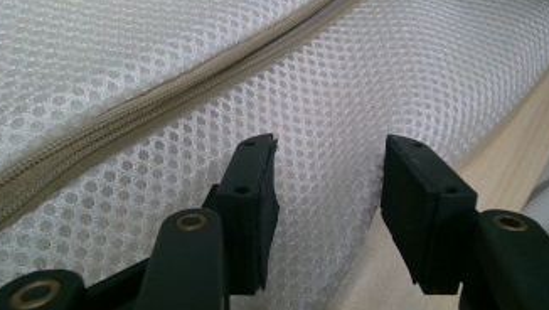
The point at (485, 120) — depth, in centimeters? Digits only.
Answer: 14
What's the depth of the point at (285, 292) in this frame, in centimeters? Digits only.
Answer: 10
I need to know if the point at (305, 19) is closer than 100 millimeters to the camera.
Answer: no
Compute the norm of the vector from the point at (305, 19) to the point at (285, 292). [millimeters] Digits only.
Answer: 99
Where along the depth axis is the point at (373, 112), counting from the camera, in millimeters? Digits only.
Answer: 128
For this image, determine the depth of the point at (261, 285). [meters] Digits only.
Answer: 0.08
